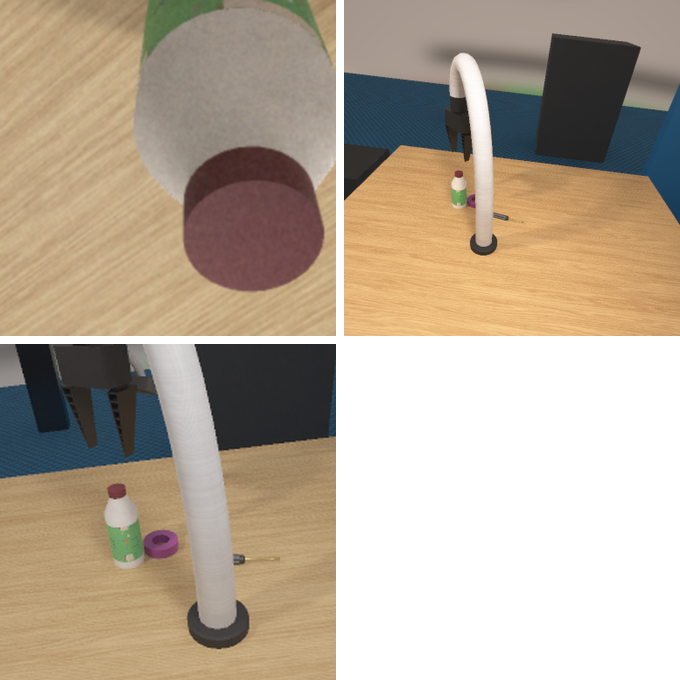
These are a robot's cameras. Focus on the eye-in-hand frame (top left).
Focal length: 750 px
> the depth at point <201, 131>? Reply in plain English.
I'd estimate 6.8in.
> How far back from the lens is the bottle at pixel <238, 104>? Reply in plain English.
Looks like 6.8in.
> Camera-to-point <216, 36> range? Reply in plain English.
Approximately 7.2in.
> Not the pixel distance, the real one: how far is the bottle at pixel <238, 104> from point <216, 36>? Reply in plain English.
It comes to 0.8in.
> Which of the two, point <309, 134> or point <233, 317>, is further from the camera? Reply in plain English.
My answer is point <233, 317>.
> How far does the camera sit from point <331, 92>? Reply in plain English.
It's 7.3in away.
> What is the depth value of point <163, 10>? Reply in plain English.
Somewhere near 8.6in.
